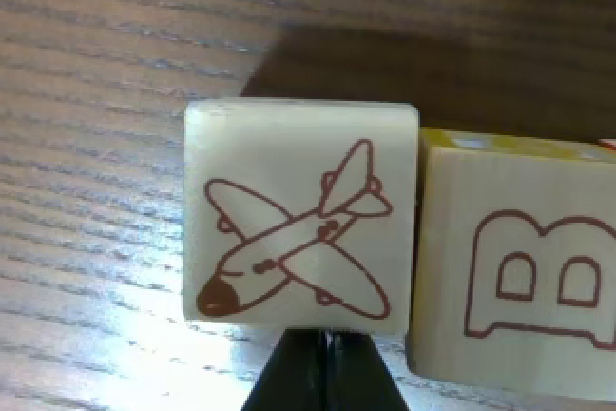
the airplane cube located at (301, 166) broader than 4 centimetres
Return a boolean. False
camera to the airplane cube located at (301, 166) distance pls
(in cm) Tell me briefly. The depth is 7.6 centimetres.
